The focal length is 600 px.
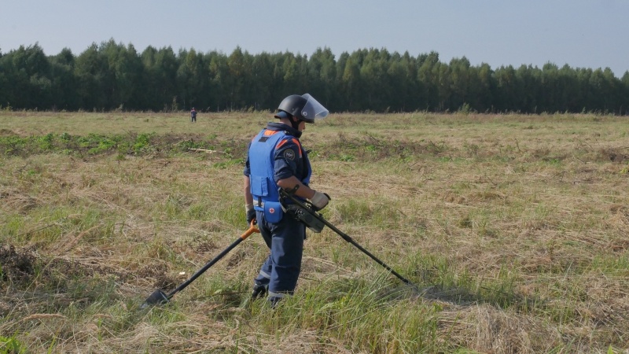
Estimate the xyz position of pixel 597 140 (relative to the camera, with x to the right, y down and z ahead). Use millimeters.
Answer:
(8881, -1149, 18984)

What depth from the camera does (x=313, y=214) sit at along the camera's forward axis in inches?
173

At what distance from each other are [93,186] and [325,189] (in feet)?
12.2

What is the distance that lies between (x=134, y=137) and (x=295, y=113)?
15.4 m

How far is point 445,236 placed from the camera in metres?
6.80

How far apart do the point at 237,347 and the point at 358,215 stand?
429 cm

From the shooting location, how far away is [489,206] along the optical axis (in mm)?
8562

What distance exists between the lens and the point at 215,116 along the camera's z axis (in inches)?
1515

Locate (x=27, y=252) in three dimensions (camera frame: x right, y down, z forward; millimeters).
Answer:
(-2399, 635, 5059)

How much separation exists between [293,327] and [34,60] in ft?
179

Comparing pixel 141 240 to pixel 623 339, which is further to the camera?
pixel 141 240

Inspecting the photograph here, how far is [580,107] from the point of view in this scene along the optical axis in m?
71.8

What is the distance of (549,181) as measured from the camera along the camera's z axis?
1096cm

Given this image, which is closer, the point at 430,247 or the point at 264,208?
the point at 264,208

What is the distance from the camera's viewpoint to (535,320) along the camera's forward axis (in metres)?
4.29

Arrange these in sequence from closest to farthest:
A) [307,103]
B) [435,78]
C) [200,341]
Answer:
[200,341], [307,103], [435,78]

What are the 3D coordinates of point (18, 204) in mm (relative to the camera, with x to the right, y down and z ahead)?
(-3914, 359, 7988)

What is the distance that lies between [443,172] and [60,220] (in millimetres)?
7645

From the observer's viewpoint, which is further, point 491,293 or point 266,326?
point 491,293

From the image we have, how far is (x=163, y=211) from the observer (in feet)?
25.7

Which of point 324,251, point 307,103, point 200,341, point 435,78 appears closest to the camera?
point 200,341

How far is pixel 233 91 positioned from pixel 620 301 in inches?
2251

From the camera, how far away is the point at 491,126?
98.4ft
